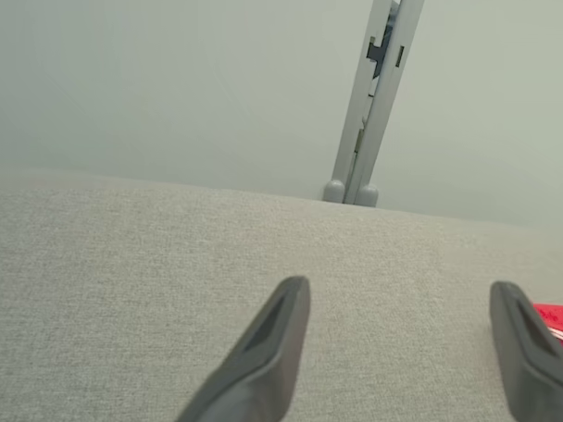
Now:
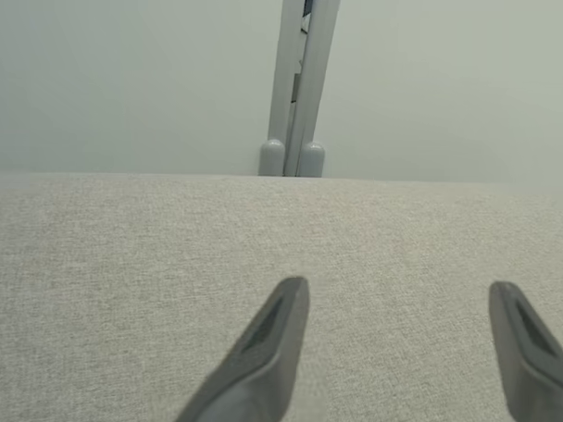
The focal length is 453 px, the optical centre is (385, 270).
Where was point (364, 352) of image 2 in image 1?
[401, 323]
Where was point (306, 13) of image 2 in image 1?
[374, 80]
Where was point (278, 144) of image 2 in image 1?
[339, 185]
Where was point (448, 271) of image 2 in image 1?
[471, 281]
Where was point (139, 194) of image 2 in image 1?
[242, 204]
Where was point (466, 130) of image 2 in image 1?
[505, 184]
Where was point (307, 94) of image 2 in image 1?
[368, 145]
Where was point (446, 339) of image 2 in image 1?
[464, 325]
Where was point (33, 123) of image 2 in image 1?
[147, 152]
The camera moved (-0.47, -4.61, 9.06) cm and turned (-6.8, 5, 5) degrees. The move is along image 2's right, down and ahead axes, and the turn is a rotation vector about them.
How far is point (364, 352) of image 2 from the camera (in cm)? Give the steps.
Match in image 1: (401, 323)
Lens distortion: small
Without the rotation = (401, 323) rotated by (6.8, -5, -5) degrees = (364, 269)
Shift in y = 269 - 352 = -83 px
Pixels from centre = 269 - 270 = -1 px
Depth = (focal length * move down - pixels from centre * move ahead) / shift = (453 * (-4.61) - (-1) * 9.06) / (-83) = (-2088.33 - (-9.06)) / (-83) = -2079.27 / (-83) = 25.1 cm
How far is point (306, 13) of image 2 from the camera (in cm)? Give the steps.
Match in image 1: (374, 80)
Lens distortion: small
Without the rotation = (374, 80) rotated by (6.8, -5, -5) degrees = (312, 15)
Shift in x = 312 - 306 = 6 px, too small to triangulate
Depth ~ 65.3 cm
